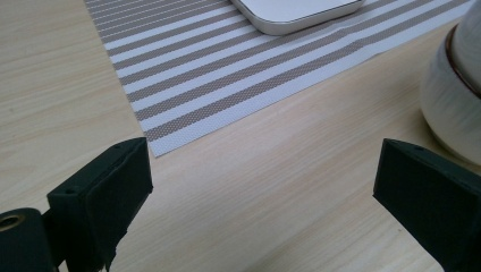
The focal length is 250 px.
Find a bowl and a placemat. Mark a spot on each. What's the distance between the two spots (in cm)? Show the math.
Bowl: at (449, 95), depth ≈ 14.5 cm
Placemat: at (205, 70), depth ≈ 22.8 cm
Gap across the image ≈ 16.0 cm
Depth gap = 22.8 − 14.5 = 8.3 cm
Straight-line distance = √(gap across the image² + depth gap²) = √(16.0² + 8.3²) = 18.0 cm
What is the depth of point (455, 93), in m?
0.140
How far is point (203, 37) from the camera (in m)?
0.255
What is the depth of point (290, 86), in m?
0.218
